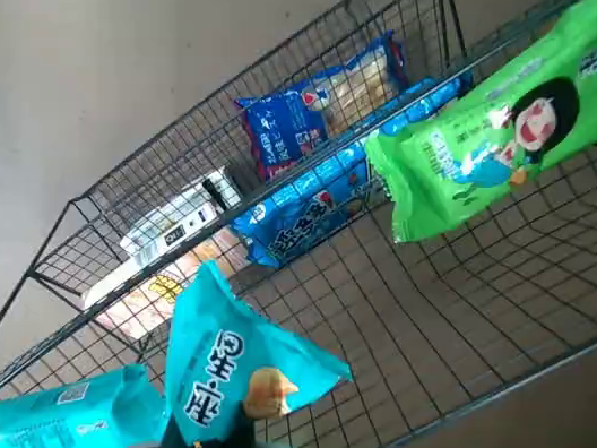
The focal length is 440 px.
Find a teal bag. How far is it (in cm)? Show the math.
Location: (232, 358)
Edge pixels: (184, 440), (273, 325)
Span in pixels = sqrt((273 - 184)^2 + (440 - 325)^2) = 145 px
Real span ≈ 4.1 cm
Distance = focal length * real span / span in pixels = 440 * 4.1 / 145 = 12.4 cm
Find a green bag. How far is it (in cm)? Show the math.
Location: (530, 117)
Edge pixels: (477, 85), (535, 176)
Span in pixels = sqrt((535 - 477)^2 + (176 - 85)^2) = 108 px
Real span ≈ 4.7 cm
Distance = focal length * real span / span in pixels = 440 * 4.7 / 108 = 19.1 cm
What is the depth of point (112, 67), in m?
0.532
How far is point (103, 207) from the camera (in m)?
0.583
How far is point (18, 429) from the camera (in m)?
0.233
